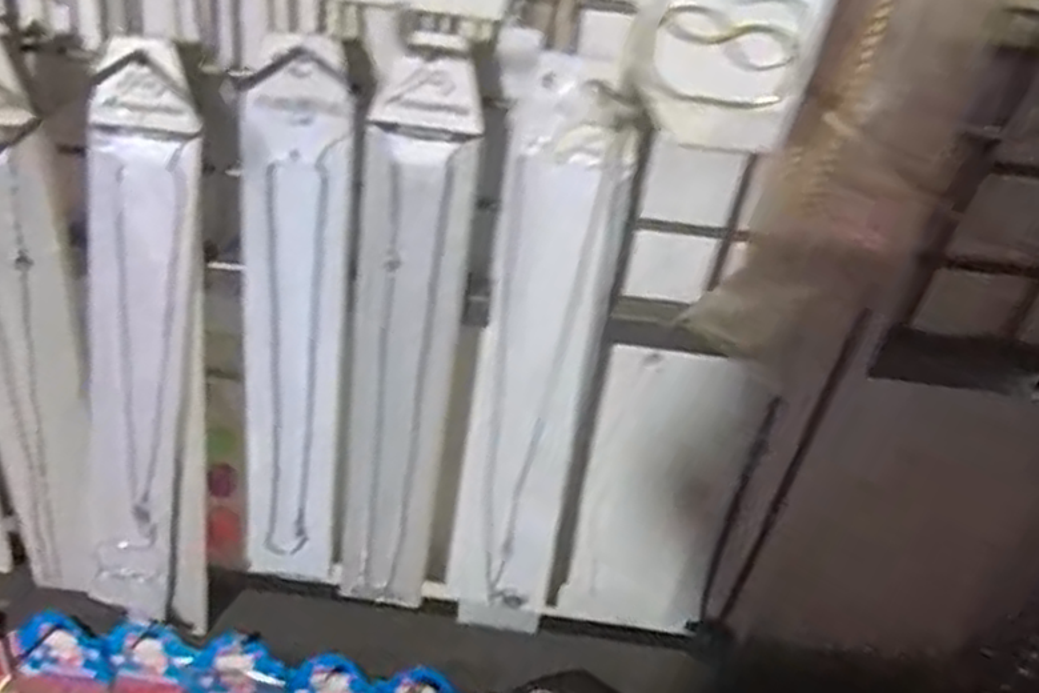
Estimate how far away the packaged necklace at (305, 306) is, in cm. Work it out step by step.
Opposite edges: (295, 33), (295, 579)
Actual span ≈ 23.3 cm
Apparent span = 579 − 33 = 546 px
Focal length ≈ 890 px
Distance = focal length × actual span / apparent span = 890 × 23.3 / 546 = 38.0 cm
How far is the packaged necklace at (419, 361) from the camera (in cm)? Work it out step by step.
Opposite edges: (433, 55), (373, 600)
Actual span ≈ 23.2 cm
Apparent span = √((433 − 373)² + (600 − 55)²) = 548 px
Distance = focal length × actual span / apparent span = 890 × 23.2 / 548 = 37.7 cm
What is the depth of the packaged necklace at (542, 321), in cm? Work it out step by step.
Opposite edges: (586, 80), (487, 625)
Actual span ≈ 23.6 cm
Apparent span = √((586 − 487)² + (625 − 80)²) = 554 px
Distance = focal length × actual span / apparent span = 890 × 23.6 / 554 = 37.9 cm
